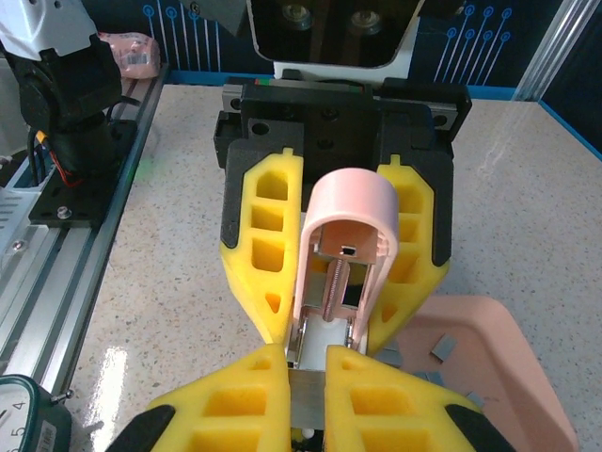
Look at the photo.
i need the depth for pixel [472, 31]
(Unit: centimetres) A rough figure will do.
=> 69
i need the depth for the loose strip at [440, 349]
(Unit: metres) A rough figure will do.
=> 0.32
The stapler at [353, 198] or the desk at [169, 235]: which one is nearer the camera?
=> stapler
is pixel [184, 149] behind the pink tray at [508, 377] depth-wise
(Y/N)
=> Y
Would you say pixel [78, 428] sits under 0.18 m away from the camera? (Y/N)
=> N
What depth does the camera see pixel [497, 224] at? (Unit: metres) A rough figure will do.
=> 0.45
